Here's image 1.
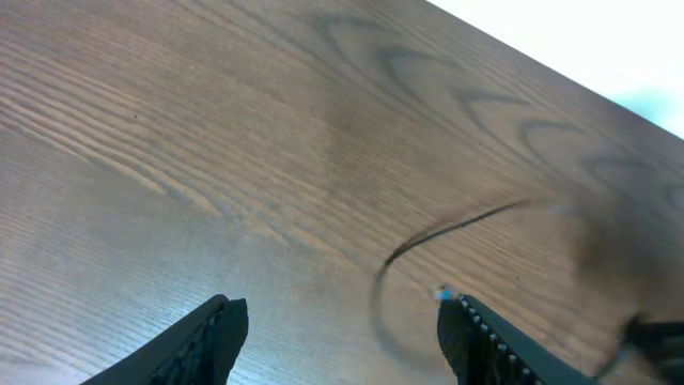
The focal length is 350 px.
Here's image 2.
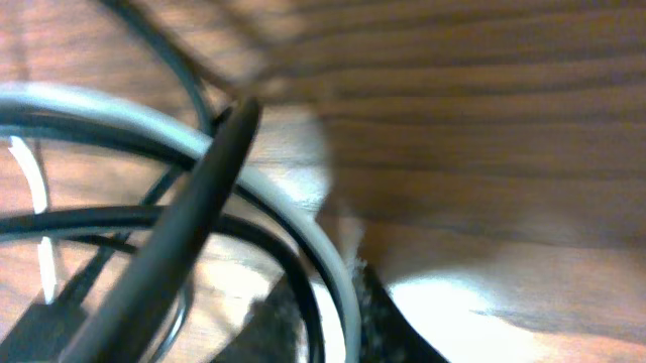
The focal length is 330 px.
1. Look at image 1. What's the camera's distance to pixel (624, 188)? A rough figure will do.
Pixel (624, 188) appears at a camera distance of 47 centimetres.
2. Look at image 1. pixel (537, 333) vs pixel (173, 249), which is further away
Comparing how far pixel (537, 333) and pixel (173, 249) are from the camera, the farther is pixel (537, 333).
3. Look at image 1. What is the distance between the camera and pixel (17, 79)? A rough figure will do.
In camera coordinates, pixel (17, 79) has a depth of 34 centimetres.
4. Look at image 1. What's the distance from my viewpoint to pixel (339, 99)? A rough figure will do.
Pixel (339, 99) appears at a camera distance of 40 centimetres.
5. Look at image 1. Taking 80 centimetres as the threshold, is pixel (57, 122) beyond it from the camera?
No.
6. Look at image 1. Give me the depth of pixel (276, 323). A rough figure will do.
Pixel (276, 323) appears at a camera distance of 36 centimetres.
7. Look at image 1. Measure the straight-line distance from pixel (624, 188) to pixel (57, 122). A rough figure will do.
In the real scene, pixel (624, 188) and pixel (57, 122) are separated by 69 centimetres, point to point.
